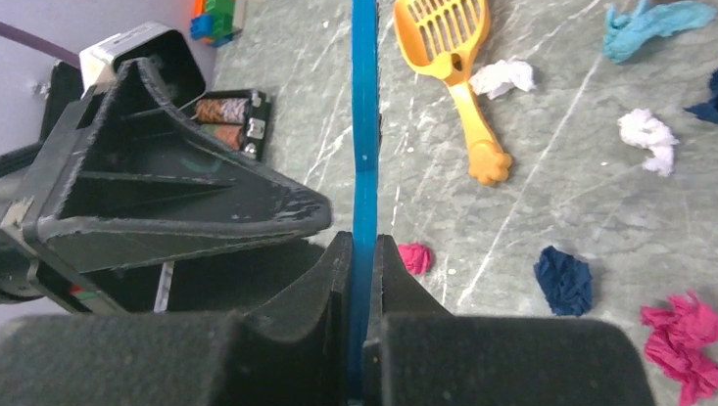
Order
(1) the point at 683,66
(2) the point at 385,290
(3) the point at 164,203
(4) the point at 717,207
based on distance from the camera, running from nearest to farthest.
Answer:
(2) the point at 385,290 → (3) the point at 164,203 → (4) the point at 717,207 → (1) the point at 683,66

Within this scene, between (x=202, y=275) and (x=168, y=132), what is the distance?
0.192 ft

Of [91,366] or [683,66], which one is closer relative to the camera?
[91,366]

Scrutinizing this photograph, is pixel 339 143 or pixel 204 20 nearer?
pixel 339 143

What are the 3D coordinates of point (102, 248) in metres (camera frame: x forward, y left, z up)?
(0.130, 0.076, -0.013)

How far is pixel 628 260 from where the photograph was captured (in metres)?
0.32

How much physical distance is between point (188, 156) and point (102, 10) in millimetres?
740

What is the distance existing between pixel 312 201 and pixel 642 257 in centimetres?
28.7

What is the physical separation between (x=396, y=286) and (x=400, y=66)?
44.5 centimetres

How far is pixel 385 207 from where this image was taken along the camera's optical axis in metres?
0.49

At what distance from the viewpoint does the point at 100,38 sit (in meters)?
0.73

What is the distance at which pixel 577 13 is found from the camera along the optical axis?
0.36 metres

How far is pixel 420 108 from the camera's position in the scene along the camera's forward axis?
1.547 ft

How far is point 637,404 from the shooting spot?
3.0cm

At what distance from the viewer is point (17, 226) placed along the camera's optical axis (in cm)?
12.7

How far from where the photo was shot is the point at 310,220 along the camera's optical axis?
139 mm

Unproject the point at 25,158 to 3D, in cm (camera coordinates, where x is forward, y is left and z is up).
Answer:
(17.5, 13.2, 1.8)

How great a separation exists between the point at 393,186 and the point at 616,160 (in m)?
0.23

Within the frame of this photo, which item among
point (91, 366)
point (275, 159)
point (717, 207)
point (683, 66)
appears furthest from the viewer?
point (275, 159)

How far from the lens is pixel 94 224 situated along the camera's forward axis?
127 millimetres

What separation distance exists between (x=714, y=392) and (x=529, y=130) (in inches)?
9.31

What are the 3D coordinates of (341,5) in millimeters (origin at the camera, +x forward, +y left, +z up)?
(586, 24, 277)
